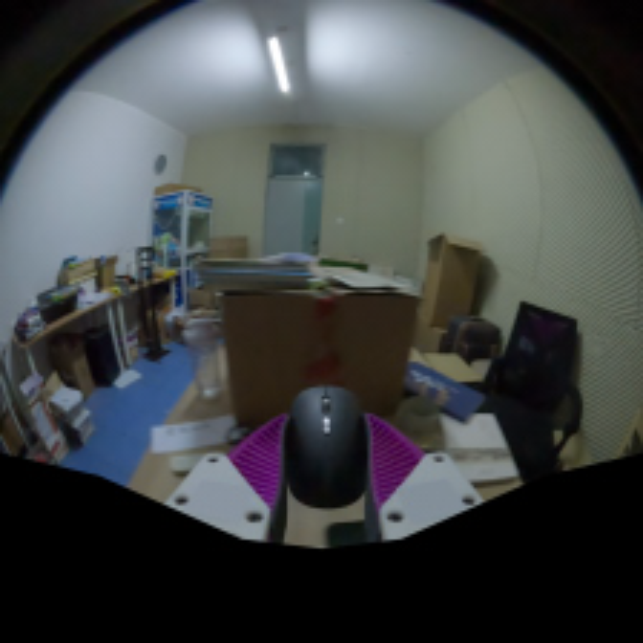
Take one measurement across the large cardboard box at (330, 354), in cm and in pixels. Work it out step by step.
True span ≈ 37.6 cm
Edge pixels: (227, 361), (405, 350)
Span in the image = √((405 - 227)² + (361 - 350)²) = 178 px
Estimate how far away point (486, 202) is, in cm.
178.1
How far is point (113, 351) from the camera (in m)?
1.619
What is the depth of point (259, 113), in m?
2.646
